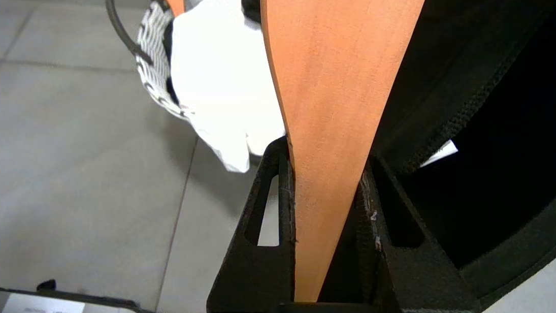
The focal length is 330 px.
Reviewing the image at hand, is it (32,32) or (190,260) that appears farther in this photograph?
(32,32)

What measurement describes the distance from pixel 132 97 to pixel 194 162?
0.261 metres

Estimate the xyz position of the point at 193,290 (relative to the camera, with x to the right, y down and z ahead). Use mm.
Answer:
(-167, 266, 660)

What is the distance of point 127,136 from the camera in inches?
32.29

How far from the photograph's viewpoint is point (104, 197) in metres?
0.753

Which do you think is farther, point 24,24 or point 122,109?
point 24,24

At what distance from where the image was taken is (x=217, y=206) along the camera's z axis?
0.736 metres

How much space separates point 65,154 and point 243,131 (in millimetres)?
581

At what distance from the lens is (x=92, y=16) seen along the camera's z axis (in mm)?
997

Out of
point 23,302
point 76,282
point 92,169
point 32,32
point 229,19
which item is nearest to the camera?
point 23,302

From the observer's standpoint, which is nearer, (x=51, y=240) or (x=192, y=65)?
(x=192, y=65)

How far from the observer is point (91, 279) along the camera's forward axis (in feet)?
2.222

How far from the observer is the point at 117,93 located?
0.876 metres

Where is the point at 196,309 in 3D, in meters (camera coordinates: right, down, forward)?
(-0.158, 0.297, 0.645)

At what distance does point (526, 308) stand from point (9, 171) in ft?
3.818

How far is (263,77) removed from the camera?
471 millimetres

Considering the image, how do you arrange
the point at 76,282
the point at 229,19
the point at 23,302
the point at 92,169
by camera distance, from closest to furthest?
1. the point at 23,302
2. the point at 229,19
3. the point at 76,282
4. the point at 92,169

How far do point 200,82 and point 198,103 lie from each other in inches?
1.62

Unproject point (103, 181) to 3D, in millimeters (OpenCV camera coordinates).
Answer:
(-397, 57, 771)

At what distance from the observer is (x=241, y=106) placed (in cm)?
45.8

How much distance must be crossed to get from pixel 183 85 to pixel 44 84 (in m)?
0.617

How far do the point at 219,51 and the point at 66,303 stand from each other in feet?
1.321

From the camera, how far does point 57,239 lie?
715 mm
